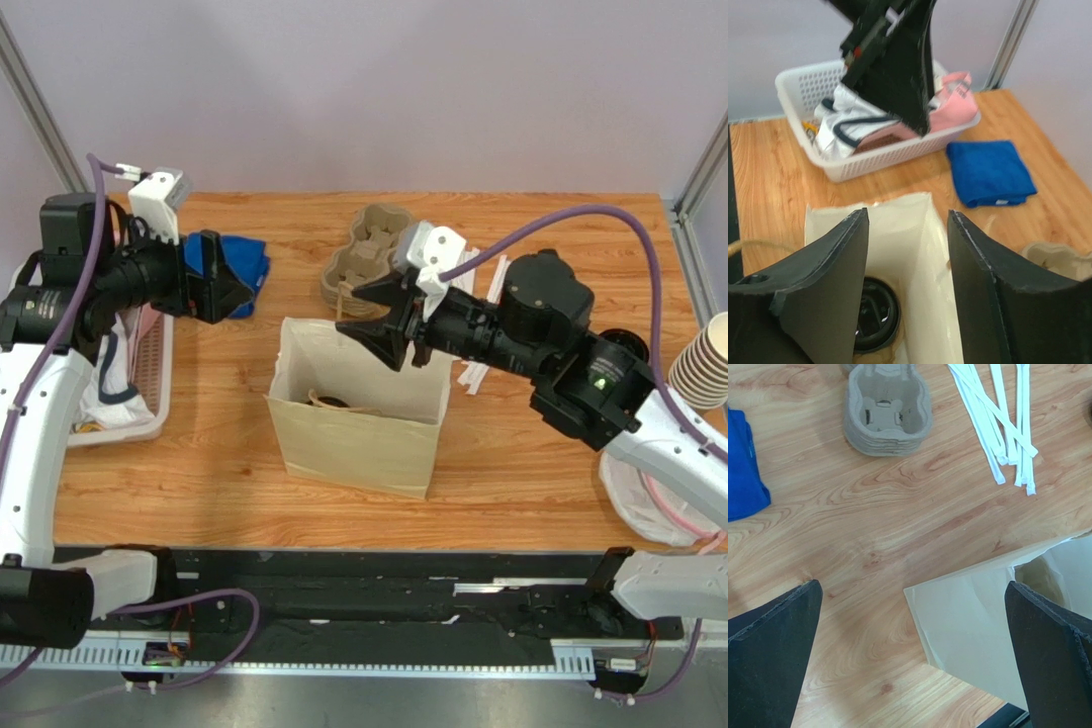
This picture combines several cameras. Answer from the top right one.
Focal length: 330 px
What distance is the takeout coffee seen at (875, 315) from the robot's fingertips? 30.2 cm
